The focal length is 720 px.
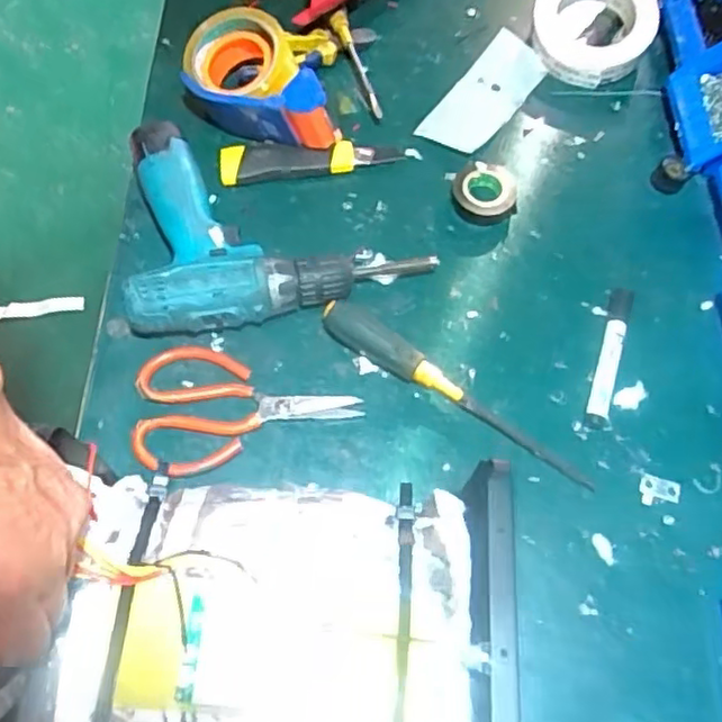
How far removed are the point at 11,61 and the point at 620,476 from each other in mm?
1708

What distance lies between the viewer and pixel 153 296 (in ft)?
1.872

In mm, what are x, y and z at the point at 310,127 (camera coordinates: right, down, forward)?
(-46, -212, 653)

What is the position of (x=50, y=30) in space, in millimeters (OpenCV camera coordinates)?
(-737, -782, 1699)

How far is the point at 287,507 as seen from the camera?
0.463 metres

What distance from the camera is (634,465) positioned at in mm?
579

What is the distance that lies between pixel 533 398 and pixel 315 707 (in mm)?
306

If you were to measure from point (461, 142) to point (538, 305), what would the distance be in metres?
0.202

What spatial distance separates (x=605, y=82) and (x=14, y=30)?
4.922 feet

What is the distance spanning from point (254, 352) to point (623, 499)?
32.2 centimetres

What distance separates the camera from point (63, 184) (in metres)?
1.539

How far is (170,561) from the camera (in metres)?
0.425

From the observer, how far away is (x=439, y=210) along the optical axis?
0.682m

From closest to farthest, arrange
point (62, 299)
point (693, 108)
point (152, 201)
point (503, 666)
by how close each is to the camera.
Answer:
point (503, 666) → point (152, 201) → point (693, 108) → point (62, 299)

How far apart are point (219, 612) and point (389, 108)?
0.539 metres

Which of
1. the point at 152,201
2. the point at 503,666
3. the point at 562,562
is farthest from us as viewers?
the point at 152,201

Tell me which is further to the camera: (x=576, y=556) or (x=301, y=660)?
(x=576, y=556)

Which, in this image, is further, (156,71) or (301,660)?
(156,71)

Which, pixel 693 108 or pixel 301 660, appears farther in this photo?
pixel 693 108

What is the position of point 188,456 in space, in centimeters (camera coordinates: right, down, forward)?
(-13.8, 7.6, 57.5)

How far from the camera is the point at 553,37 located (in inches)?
30.71

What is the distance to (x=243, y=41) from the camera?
68.4 cm

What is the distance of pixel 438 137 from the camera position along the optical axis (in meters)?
0.736
